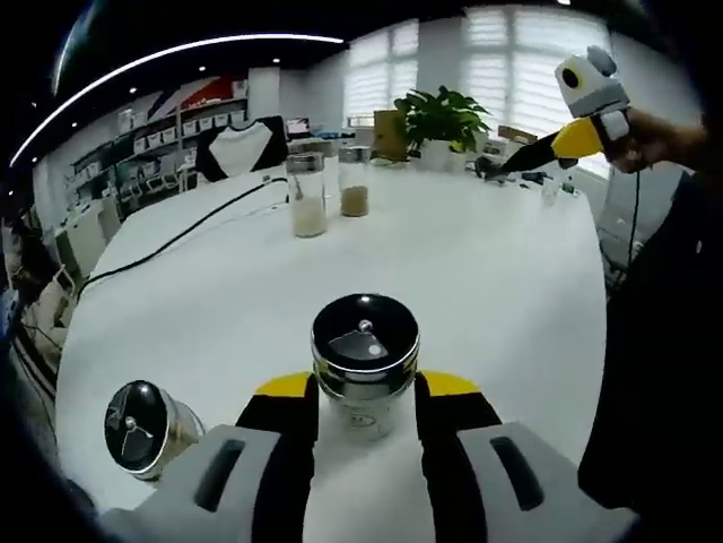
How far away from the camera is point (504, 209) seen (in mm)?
507

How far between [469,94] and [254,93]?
391.0cm

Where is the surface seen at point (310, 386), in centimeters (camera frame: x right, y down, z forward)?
(-2.5, 4.9, 8.9)

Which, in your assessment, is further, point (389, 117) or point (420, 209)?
point (389, 117)

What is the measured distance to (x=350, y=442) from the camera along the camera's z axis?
0.393 feet

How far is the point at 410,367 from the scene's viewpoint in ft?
0.28

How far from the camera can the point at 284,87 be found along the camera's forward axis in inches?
141.39

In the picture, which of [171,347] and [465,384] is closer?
[465,384]

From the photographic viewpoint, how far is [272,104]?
11.832ft

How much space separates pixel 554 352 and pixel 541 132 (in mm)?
2316

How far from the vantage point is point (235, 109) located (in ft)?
10.56

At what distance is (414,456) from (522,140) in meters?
1.20

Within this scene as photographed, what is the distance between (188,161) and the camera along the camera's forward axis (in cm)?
219.1

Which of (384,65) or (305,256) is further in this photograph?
(384,65)

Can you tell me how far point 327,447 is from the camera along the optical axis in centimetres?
11.6

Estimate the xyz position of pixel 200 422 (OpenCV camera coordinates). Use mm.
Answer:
(-123, 111, 113)

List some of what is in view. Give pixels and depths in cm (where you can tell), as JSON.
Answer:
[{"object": "potted plant", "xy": [446, 119], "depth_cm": 73.4}, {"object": "white table", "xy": [486, 283], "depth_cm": 25.9}, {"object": "black cable", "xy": [190, 229]}, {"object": "seasoning bottle", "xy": [364, 360], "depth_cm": 7.9}]

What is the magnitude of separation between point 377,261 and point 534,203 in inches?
25.47
